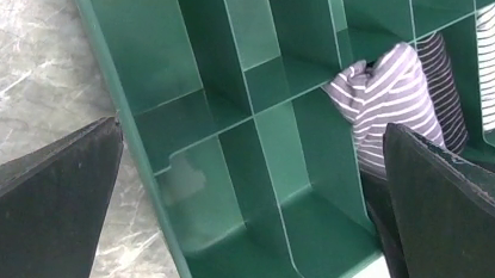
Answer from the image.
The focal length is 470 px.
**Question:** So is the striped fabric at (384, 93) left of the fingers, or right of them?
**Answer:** right

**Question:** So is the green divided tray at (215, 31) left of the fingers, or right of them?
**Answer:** left

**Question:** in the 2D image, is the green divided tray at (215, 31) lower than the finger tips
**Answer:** no

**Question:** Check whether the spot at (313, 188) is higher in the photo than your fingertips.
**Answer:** no

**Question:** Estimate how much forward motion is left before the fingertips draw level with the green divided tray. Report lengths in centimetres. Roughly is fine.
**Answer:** 9 cm

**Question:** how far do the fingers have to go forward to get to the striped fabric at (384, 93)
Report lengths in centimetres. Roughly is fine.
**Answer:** 8 cm

